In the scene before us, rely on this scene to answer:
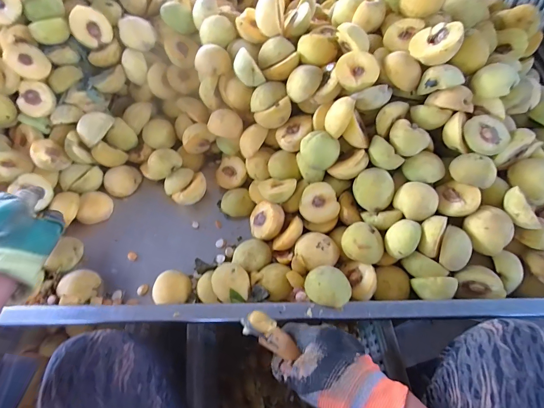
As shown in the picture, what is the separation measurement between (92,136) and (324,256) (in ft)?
1.421

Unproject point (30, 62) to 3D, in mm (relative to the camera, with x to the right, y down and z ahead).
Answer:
(-393, -231, 515)

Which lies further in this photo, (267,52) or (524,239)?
(267,52)

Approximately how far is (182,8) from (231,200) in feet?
1.157

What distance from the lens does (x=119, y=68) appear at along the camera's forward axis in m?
0.558

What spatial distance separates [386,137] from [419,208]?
4.71 inches

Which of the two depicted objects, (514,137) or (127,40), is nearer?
(514,137)

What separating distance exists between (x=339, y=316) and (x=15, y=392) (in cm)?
34.6

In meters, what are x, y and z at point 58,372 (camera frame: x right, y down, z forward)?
(-0.218, 0.172, 0.322)

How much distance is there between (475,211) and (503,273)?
0.095m

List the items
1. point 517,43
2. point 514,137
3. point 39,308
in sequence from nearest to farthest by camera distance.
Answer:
point 39,308 < point 514,137 < point 517,43

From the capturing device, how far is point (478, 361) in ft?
1.085

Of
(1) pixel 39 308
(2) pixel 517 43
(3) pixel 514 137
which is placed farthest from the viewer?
(2) pixel 517 43

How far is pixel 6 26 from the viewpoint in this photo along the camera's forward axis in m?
0.499

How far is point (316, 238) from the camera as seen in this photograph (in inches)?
18.15

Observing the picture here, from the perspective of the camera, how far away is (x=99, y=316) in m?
0.416

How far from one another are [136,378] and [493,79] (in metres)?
0.602

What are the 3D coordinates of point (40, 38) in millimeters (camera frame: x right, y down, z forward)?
(-382, -273, 521)

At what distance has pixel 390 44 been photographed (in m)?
0.488

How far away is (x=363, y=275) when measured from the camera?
0.437 m

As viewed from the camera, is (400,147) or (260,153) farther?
(260,153)

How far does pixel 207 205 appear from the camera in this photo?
562 mm

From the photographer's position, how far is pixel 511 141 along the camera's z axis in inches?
17.75
